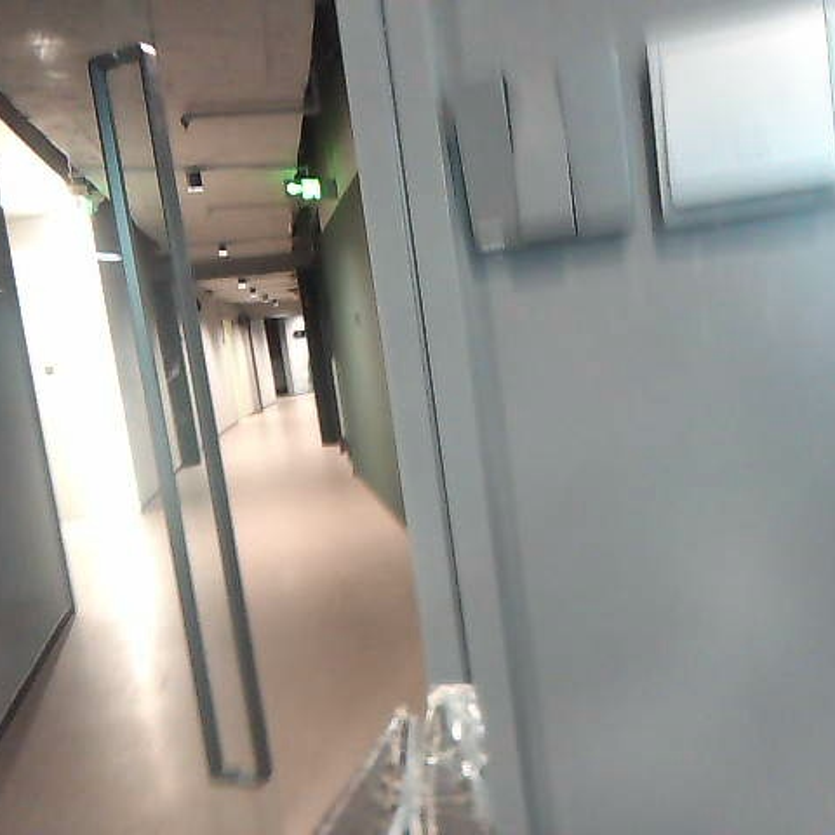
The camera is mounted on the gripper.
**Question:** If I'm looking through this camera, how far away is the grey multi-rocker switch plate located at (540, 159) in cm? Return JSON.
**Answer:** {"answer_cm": 38.8}

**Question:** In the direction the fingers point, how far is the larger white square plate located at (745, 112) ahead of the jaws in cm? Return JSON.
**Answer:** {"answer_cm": 32.1}

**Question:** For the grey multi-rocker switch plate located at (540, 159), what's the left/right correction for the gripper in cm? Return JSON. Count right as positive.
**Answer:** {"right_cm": 2.2}

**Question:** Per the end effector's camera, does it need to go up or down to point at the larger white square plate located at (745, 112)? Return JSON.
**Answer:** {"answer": "up"}

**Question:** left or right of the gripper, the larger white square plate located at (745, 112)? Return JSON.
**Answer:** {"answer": "right"}

